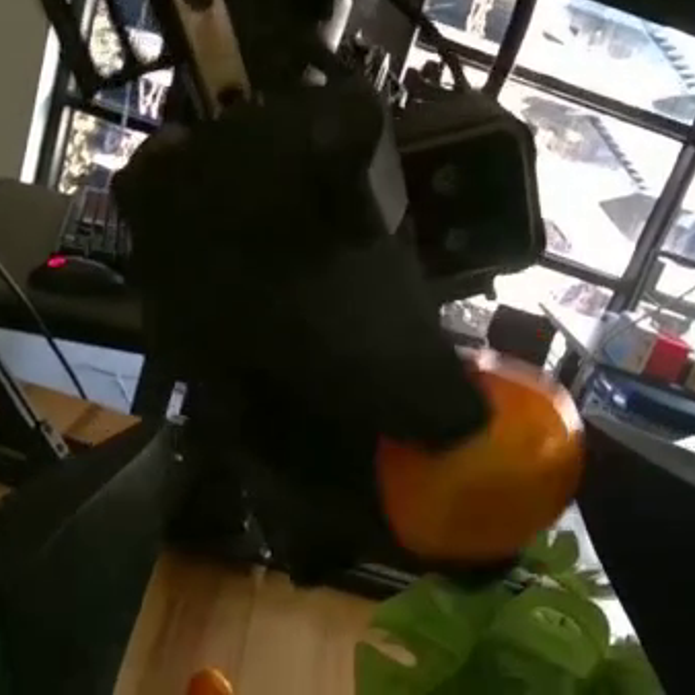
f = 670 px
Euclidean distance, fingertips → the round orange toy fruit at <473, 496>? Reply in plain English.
The round orange toy fruit at <473, 496> is located 1.9 centimeters from the end effector's fingertips.

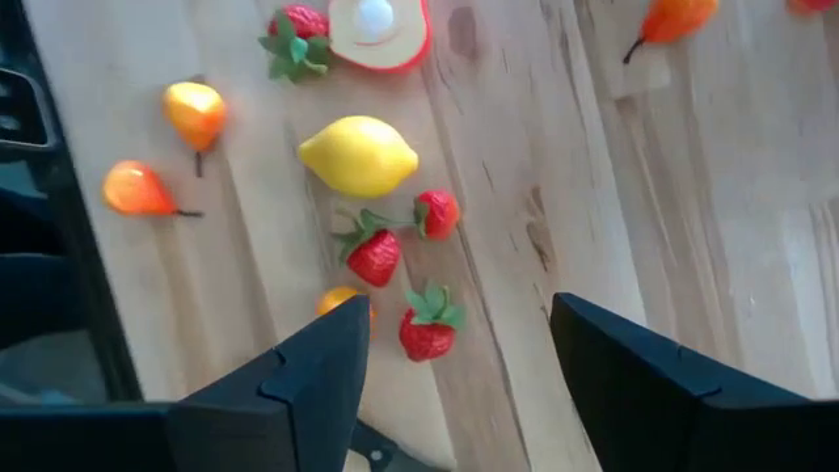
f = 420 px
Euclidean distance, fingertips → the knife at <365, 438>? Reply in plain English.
The knife at <365, 438> is located 18.1 centimeters from the end effector's fingertips.

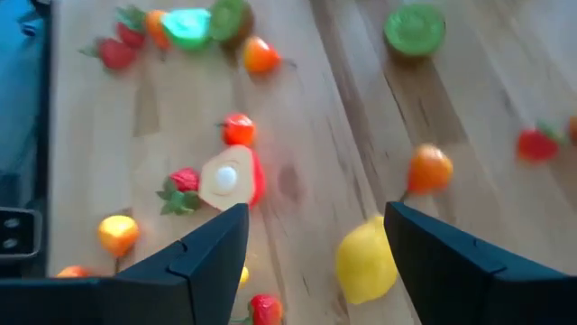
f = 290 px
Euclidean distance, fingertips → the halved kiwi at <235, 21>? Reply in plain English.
The halved kiwi at <235, 21> is located 23.4 centimeters from the end effector's fingertips.

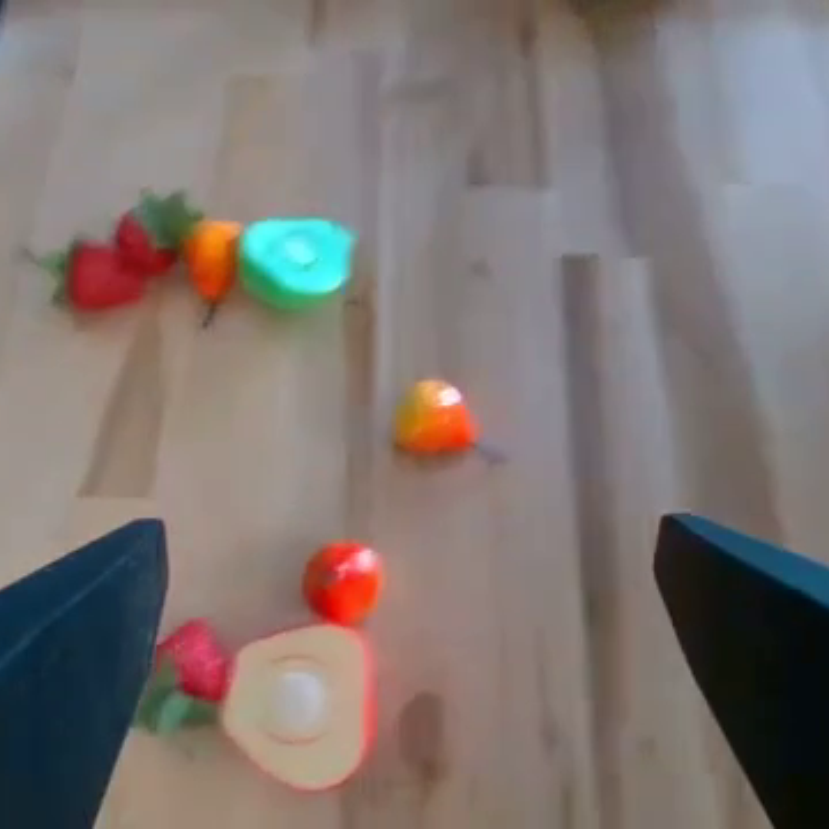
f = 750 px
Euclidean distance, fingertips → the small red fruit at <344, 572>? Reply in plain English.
The small red fruit at <344, 572> is located 17.8 centimeters from the end effector's fingertips.

